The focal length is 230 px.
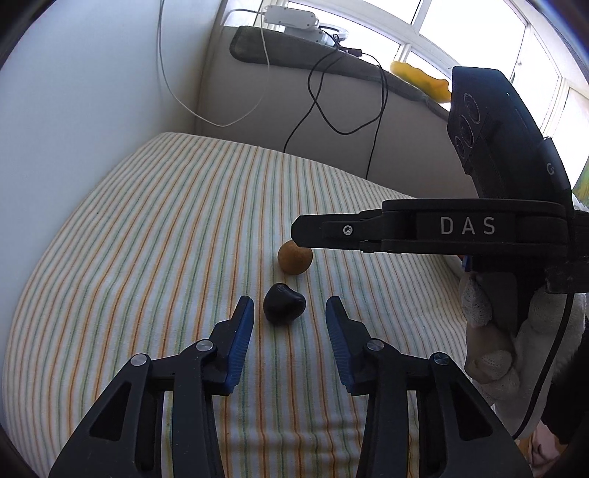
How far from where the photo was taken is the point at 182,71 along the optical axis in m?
0.257

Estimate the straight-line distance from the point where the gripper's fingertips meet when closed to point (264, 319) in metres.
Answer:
0.019

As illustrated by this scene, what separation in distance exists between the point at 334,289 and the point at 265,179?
13.8cm

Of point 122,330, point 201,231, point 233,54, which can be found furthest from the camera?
point 233,54

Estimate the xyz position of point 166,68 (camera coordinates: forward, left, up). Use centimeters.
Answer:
(20.8, 17.2, 24.6)

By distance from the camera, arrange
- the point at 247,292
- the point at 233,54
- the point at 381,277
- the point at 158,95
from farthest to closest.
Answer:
the point at 233,54, the point at 158,95, the point at 381,277, the point at 247,292

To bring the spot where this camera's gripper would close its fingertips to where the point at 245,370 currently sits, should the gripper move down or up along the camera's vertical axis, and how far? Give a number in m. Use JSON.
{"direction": "down", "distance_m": 0.034}

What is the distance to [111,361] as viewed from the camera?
82 mm

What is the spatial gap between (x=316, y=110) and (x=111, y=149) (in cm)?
38.1

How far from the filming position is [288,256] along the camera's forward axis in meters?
0.156

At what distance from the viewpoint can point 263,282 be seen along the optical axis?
0.153 meters

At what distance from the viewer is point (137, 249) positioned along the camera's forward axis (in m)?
0.137

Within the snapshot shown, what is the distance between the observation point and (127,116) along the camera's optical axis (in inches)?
6.98

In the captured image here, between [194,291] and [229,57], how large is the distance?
438 mm

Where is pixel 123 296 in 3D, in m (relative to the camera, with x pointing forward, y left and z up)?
(0.110, 0.103, -0.032)

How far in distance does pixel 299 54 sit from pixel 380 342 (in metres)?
0.468

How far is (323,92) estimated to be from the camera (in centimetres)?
37.5

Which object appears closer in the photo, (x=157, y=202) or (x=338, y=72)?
(x=157, y=202)

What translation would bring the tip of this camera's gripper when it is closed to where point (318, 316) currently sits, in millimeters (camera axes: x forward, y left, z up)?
(17, -20, -14)

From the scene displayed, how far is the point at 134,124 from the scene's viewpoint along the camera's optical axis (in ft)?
0.655

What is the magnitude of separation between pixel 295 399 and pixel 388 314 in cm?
10.0

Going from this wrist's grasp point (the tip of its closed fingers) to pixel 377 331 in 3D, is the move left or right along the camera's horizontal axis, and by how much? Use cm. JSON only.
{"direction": "right", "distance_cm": 6.3}

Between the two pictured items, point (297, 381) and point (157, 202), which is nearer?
point (297, 381)

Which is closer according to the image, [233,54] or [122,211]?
[122,211]

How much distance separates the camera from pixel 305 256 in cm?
15.8

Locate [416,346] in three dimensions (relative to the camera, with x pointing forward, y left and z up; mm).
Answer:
(146, -99, -80)

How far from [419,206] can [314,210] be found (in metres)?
0.165
